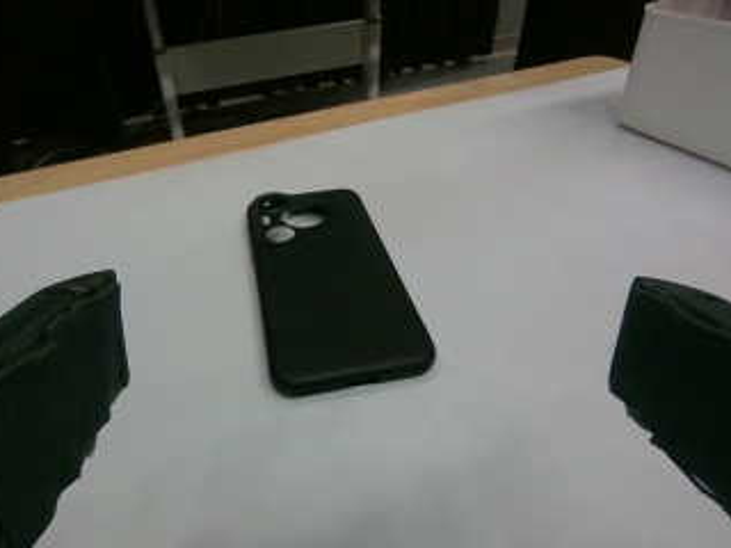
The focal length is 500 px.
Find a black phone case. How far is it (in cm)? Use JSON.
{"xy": [348, 336], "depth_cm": 23.6}
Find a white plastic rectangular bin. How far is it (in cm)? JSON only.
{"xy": [713, 97], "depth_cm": 36.0}
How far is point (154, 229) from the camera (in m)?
0.33
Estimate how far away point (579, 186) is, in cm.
36.0
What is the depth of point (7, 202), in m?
0.36
